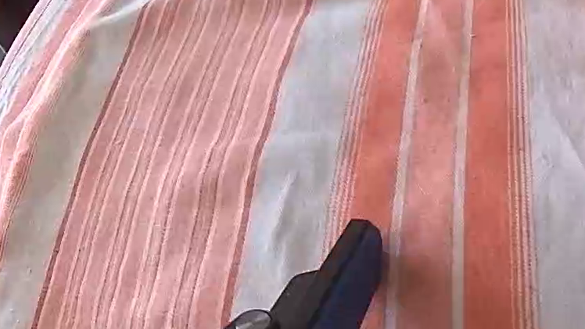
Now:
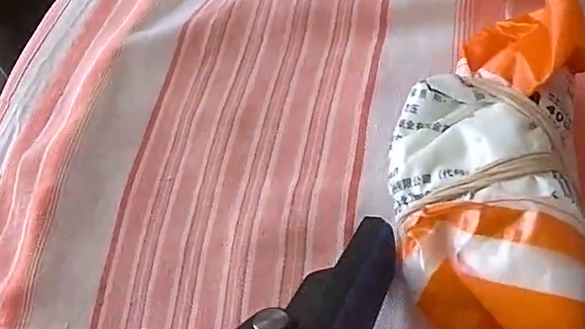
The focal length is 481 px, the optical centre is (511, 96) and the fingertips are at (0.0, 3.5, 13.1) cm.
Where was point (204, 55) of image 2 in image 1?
[157, 34]
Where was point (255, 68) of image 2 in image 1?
[196, 44]
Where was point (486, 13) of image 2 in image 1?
out of view
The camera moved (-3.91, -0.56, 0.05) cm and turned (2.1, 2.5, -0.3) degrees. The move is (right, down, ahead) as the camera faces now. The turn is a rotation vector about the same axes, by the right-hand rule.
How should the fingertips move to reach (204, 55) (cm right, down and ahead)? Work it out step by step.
Same point in image 1: (157, 34)
Lens distortion: too large to triangulate
Depth ≈ 15.2 cm
Right of the camera ≈ -11.4 cm
Down from the camera ≈ -1.5 cm
Offset = (right, down, depth) - fingertips = (-11.4, -1.5, 15.2) - (0.0, 3.5, 13.1) = (-11.4, -5.0, 2.1) cm
Between the fingers? no
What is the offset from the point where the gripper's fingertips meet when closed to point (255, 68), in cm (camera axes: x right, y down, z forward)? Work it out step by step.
Same point in image 1: (196, 44)
Lens distortion: too large to triangulate
Depth ≈ 15.2 cm
Right of the camera ≈ -9.0 cm
Down from the camera ≈ -1.0 cm
Offset = (right, down, depth) - fingertips = (-9.0, -1.0, 15.2) - (0.0, 3.5, 13.1) = (-9.0, -4.5, 2.1) cm
Between the fingers? no
